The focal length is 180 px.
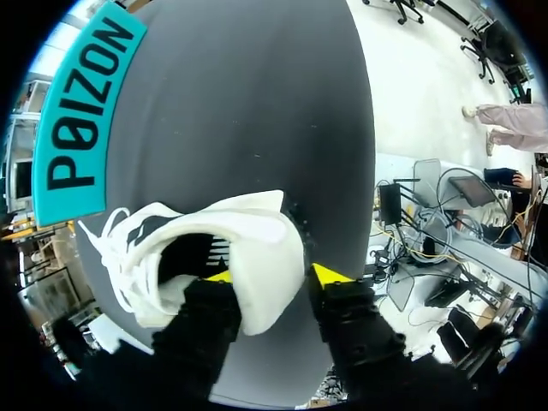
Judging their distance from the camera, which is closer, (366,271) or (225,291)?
(225,291)

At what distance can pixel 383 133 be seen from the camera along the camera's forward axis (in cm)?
82.9

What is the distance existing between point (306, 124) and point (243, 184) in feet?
0.289

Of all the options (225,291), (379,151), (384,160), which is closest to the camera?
(225,291)

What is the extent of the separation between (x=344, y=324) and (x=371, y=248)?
0.890m

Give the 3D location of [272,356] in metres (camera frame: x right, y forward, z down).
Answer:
(-0.007, 0.211, 0.250)

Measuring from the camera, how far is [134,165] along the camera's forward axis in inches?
7.67

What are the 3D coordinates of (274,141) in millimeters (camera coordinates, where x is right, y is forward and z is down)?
(-2, 172, -59)

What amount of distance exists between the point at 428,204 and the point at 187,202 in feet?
3.005

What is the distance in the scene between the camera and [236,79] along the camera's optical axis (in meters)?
0.167

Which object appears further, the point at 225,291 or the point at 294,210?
the point at 294,210

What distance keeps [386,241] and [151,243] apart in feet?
3.171

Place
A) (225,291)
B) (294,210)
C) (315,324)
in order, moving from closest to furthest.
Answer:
(225,291), (294,210), (315,324)

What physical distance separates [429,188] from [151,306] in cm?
93.3

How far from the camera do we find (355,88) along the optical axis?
0.156 m

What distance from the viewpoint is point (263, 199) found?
0.159 meters

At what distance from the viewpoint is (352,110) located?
6.29 inches

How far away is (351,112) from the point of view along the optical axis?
16.0cm

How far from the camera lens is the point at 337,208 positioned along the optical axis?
0.174 metres

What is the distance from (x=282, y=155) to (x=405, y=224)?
2.900 feet

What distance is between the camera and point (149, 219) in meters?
0.148

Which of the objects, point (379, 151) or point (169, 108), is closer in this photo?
point (169, 108)

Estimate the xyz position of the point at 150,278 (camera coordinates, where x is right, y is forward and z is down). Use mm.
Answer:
(-83, 88, 50)
